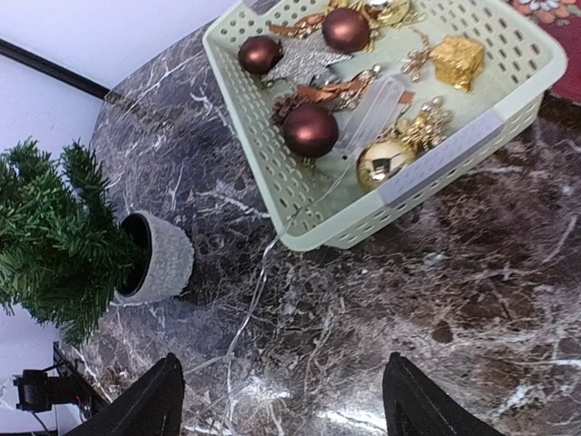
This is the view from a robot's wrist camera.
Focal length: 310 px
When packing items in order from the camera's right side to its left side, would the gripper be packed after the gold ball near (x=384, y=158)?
Yes
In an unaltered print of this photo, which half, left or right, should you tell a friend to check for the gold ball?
Right
